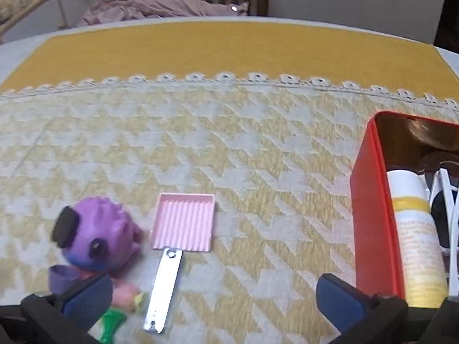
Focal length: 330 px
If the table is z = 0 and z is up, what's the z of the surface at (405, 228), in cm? 5.3 cm
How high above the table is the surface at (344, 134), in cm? 0.0 cm
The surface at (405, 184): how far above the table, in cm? 5.4 cm
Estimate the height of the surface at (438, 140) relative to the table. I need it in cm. 4.4 cm
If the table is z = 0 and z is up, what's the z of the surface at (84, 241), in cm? 4.4 cm
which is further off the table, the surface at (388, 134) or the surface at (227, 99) the surface at (388, 134)
